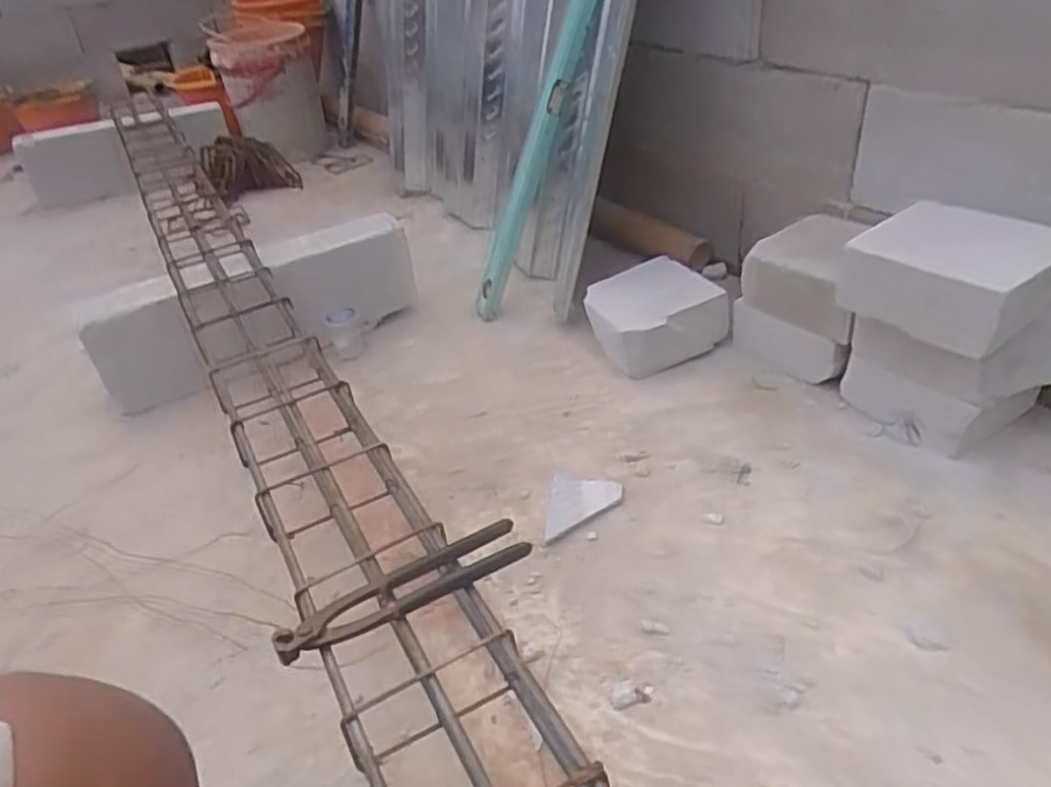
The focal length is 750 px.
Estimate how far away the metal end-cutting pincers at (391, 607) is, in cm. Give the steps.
Edges: (277, 657), (524, 542)
Actual size ~ 23.5 cm
Size in pixels = sqrt((524 - 277)**2 + (657 - 542)**2) = 272 px
Distance from the camera = focal length * actual size / size in pixels = 750 * 23.5 / 272 = 64.8 cm
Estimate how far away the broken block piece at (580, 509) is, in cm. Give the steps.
Edges: (547, 500), (622, 500)
Actual size ~ 10.8 cm
Size in pixels = 622 - 547 = 75 px
Distance from the camera = focal length * actual size / size in pixels = 750 * 10.8 / 75 = 108.0 cm
